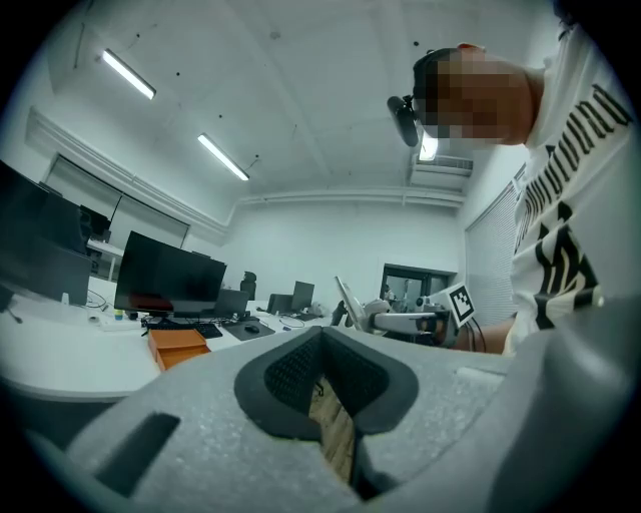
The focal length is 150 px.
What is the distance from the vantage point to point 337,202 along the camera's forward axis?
3.08 metres

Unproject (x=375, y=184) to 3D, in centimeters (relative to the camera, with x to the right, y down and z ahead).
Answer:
(115.6, -149.6, 294.7)

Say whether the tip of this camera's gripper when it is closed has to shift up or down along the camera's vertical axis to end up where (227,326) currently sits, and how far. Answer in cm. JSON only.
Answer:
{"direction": "down", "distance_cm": 47.6}

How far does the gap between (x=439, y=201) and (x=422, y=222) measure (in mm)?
479

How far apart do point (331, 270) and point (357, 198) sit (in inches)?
53.27

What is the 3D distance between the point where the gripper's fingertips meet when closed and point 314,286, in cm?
266.4

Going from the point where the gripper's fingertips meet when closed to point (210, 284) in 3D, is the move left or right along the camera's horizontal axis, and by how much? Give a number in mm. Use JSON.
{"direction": "left", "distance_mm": 718}

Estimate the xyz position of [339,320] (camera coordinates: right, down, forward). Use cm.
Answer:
(22.4, 79.6, 175.7)

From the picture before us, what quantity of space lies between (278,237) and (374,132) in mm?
2713

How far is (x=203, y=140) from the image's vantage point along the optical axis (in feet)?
5.55

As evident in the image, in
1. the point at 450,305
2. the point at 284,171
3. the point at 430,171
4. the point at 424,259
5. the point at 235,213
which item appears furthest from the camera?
the point at 235,213

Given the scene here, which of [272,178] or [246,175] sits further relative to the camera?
[272,178]

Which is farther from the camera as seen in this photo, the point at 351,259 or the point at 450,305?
the point at 351,259

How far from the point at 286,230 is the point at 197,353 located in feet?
9.73

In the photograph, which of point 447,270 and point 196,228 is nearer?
point 447,270

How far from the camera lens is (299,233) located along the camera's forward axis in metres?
3.16

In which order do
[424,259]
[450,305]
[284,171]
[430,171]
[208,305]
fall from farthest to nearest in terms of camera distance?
[284,171]
[424,259]
[430,171]
[208,305]
[450,305]

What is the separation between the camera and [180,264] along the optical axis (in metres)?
0.65

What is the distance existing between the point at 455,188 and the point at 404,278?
5.864ft

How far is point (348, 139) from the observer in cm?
209.6

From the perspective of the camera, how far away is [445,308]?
0.21 meters

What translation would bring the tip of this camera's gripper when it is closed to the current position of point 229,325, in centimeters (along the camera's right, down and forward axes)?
(-70.3, 48.4, 88.9)

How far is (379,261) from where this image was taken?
2.45 m

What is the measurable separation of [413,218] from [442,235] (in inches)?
23.14

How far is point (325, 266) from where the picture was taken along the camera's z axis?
9.070 feet

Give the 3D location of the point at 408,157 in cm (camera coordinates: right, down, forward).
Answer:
(147.6, -164.6, 208.9)

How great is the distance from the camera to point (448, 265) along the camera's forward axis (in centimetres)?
201.1
